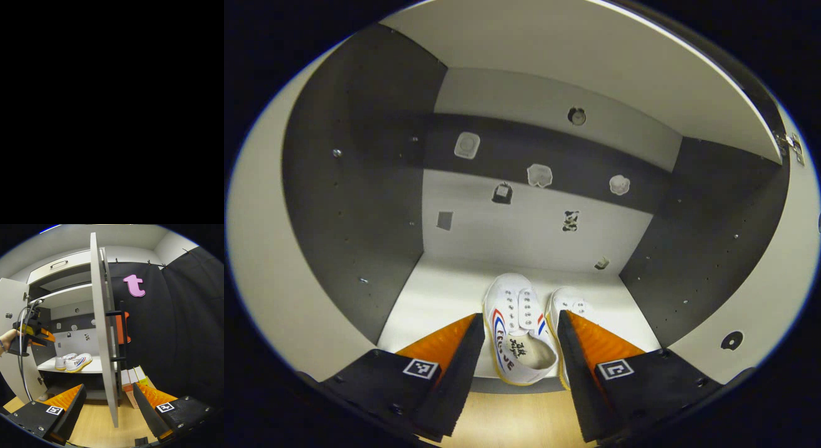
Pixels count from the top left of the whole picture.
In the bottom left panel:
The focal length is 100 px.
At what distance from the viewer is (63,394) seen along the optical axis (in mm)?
95

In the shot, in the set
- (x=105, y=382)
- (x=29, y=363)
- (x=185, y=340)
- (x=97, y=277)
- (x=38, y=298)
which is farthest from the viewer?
(x=185, y=340)

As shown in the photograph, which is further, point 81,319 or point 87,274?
point 81,319

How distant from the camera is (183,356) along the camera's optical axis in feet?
2.34

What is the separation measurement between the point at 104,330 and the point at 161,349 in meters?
0.79

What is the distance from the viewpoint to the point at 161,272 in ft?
2.28

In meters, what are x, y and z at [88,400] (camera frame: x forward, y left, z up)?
(0.573, 0.170, -0.545)

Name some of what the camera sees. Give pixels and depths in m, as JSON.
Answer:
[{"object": "cabinet shelf", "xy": [94, 368], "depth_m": 0.486}]

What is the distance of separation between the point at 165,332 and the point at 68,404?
0.86 metres

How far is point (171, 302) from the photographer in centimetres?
73.1

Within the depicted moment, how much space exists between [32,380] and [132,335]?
0.82m

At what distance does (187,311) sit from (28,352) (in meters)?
1.21

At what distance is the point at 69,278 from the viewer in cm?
53.3

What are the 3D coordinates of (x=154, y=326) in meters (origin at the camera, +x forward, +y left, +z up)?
(0.771, -0.353, 0.088)

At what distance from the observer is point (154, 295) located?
2.429 feet

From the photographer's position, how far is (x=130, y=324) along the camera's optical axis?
0.79 meters

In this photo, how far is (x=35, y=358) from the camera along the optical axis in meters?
0.49

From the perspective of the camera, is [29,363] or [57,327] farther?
[57,327]
